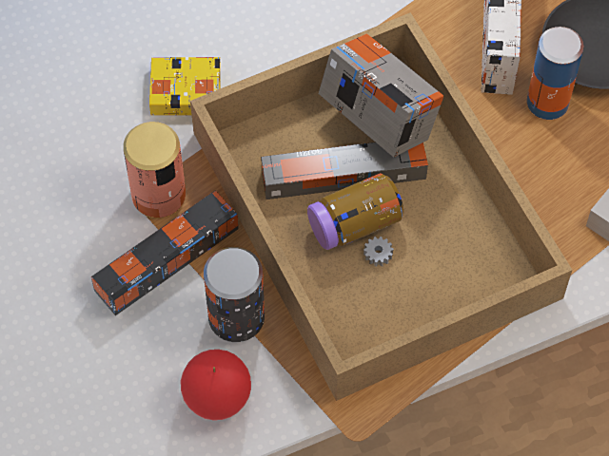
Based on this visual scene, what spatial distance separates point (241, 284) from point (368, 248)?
209 mm

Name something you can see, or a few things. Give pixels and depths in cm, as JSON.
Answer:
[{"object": "box", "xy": [181, 83], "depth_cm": 212.5}]

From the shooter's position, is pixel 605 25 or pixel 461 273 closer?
pixel 461 273

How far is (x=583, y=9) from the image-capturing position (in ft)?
7.18

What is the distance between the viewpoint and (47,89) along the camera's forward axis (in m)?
2.15

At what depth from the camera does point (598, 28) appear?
2.19 m

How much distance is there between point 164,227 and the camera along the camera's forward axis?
201.1 centimetres

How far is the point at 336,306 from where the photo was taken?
78.82 inches

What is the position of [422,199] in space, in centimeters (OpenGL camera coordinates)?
(14.4, 3.4, -207.1)

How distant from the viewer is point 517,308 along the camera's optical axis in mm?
1966

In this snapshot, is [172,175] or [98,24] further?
[98,24]

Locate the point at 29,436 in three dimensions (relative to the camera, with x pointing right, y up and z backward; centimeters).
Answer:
(-31.2, -23.7, -192.8)

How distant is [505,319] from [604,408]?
0.90 metres

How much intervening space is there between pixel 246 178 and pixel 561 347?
973mm

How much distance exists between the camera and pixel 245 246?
2.04 m

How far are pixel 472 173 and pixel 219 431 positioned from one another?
1.489 feet

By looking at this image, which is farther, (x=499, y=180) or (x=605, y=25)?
(x=605, y=25)

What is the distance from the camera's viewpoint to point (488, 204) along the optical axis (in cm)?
206.8
